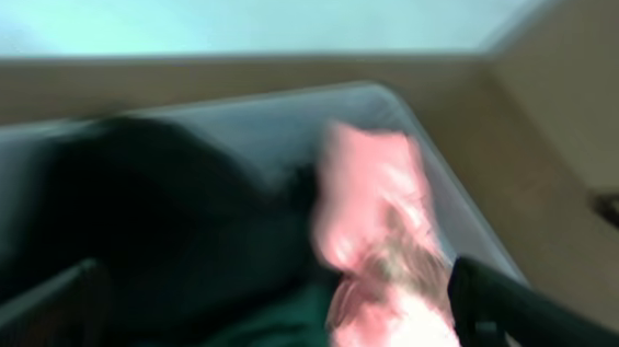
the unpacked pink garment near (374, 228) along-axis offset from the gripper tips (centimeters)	14.9
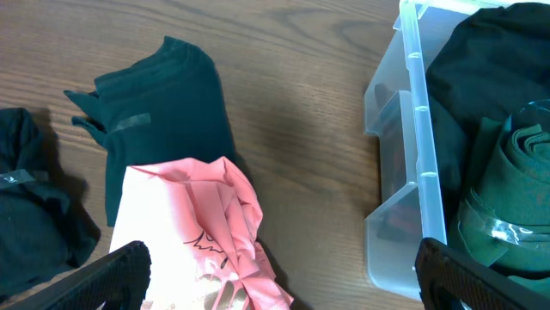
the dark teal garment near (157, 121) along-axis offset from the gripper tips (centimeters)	19.2
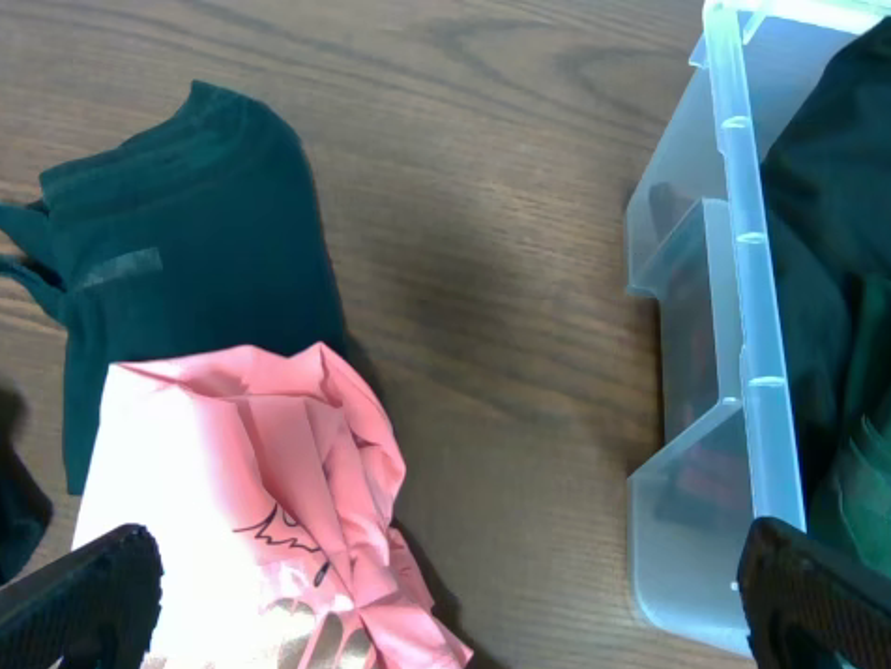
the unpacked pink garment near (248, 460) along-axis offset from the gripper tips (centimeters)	10.2
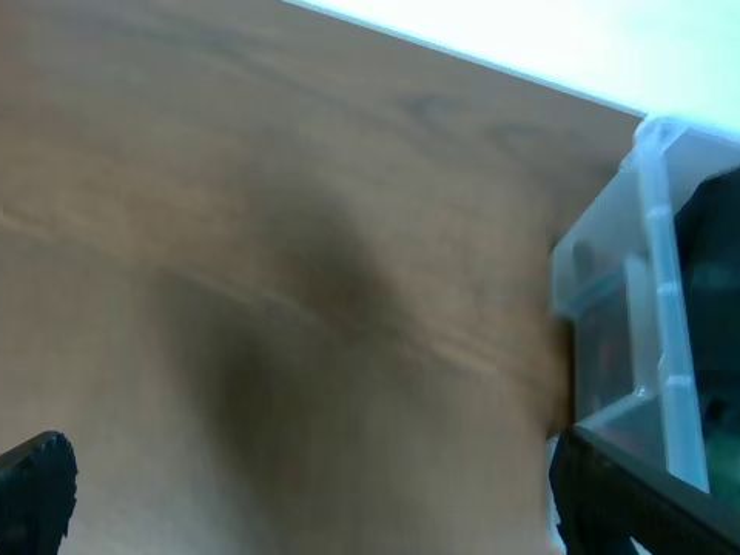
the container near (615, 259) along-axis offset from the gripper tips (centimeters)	22.4
